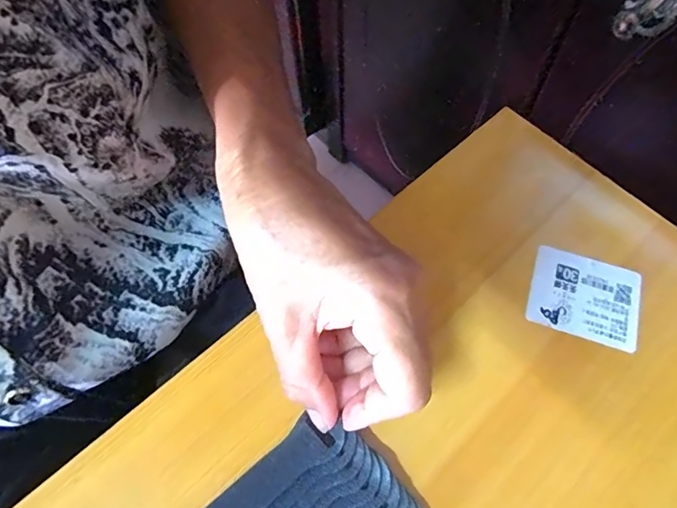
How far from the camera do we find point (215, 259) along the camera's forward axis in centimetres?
30.7

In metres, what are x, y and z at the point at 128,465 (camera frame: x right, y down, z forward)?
(-0.097, 0.099, 0.228)

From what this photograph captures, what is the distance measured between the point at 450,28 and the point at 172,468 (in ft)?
1.506

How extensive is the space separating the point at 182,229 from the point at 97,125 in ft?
0.360

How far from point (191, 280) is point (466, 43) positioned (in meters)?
0.367

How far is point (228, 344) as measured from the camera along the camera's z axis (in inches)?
9.93

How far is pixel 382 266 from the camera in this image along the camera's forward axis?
185 mm

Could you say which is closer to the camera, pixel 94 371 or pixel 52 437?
pixel 94 371

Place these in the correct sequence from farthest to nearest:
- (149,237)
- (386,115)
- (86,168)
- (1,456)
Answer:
(386,115), (1,456), (149,237), (86,168)

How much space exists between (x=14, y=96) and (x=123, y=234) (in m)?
0.126

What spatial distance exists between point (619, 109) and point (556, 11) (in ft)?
0.335

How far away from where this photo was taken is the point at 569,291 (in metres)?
0.261

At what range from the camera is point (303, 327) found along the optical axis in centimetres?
19.9

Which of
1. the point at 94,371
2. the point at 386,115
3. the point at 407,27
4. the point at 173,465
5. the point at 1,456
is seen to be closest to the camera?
the point at 173,465

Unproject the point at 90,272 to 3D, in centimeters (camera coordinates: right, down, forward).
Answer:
(-13.3, 1.0, 26.5)

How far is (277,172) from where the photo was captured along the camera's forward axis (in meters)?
0.200

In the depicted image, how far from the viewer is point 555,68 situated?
429 mm

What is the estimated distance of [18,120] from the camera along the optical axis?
172 mm

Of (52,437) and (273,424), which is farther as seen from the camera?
(52,437)

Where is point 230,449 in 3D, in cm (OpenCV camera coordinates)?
(-5.1, 9.3, 23.1)

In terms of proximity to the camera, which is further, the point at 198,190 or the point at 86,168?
the point at 198,190

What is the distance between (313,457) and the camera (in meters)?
0.219

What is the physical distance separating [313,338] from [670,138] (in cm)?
37.4
